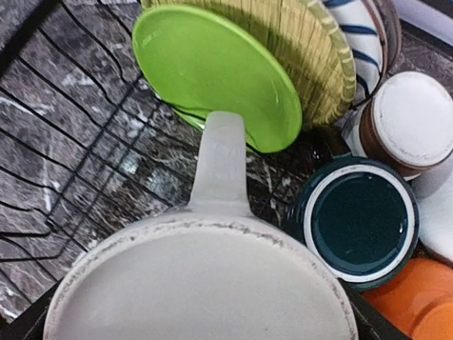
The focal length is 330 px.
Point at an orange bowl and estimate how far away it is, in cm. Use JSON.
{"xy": [426, 302], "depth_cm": 16.8}
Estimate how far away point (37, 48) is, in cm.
39.9
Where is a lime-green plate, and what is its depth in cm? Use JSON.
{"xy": [203, 64], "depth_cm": 24.4}
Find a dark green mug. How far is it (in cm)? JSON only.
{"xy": [353, 214], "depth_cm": 17.1}
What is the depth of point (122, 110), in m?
0.341
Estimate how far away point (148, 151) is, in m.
0.321
